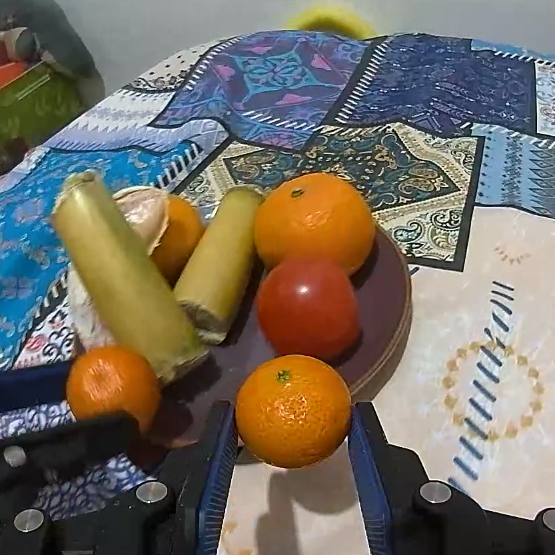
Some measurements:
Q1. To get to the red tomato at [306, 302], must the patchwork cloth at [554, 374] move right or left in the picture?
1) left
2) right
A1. 1

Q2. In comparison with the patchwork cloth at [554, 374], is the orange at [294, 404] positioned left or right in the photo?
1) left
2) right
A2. 1

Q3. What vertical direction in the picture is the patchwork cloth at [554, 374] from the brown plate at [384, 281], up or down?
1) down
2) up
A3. 1

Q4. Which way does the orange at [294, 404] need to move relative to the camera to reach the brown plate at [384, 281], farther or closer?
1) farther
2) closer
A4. 1

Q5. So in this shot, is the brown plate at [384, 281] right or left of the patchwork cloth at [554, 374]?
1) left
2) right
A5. 1

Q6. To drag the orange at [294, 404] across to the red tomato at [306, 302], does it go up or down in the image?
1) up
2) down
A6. 1

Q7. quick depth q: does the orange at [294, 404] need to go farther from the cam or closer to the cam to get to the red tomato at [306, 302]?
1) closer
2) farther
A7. 2

